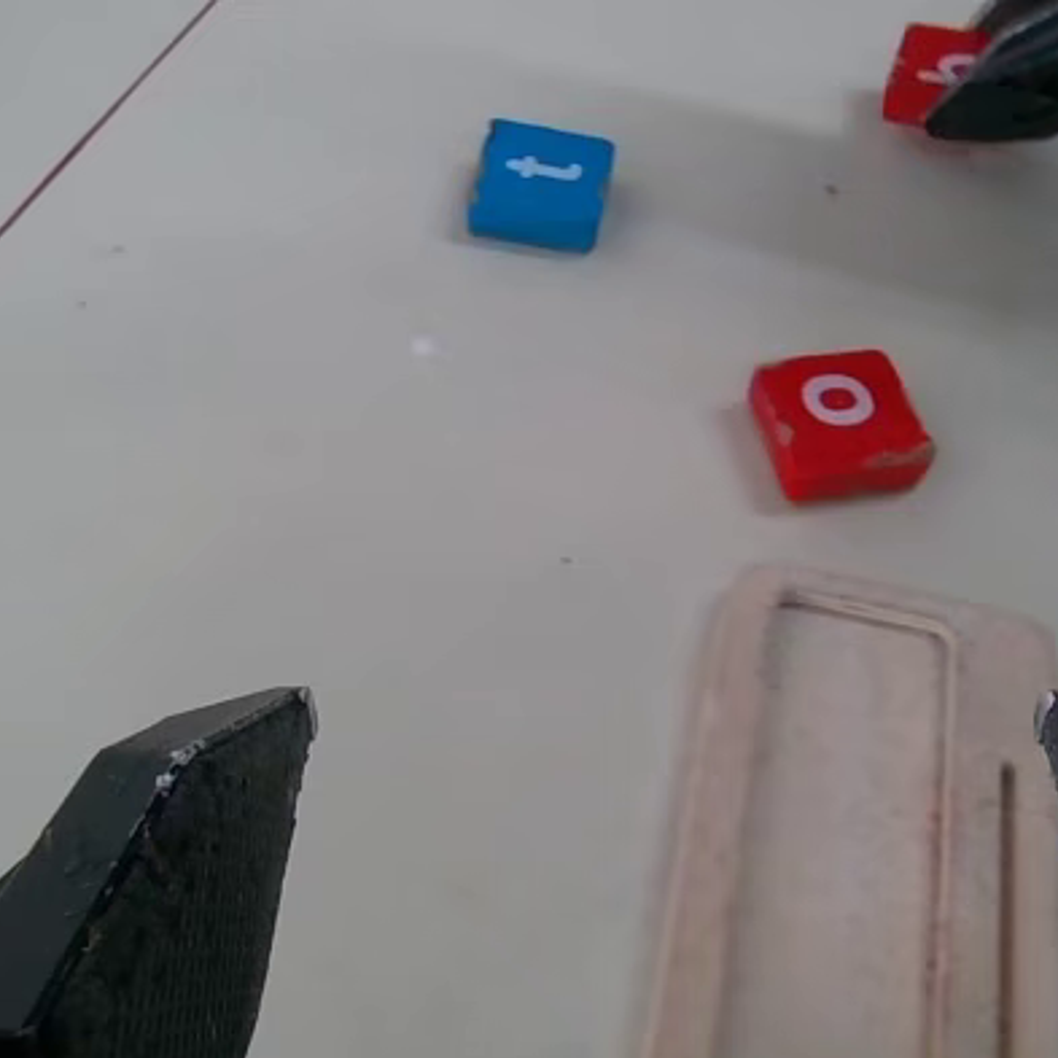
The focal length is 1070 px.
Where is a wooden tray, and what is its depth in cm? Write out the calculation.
Pixel: (860, 954)
Endpoints: (666, 930), (1056, 930)
Span in the image = 1056 - 666 = 390 px
Actual span ≈ 6.1 cm
Distance from the camera = focal length × actual span / span in the image = 1070 × 6.1 / 390 = 16.7 cm
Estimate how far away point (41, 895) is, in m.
0.07
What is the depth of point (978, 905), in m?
0.17
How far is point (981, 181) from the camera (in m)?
0.26
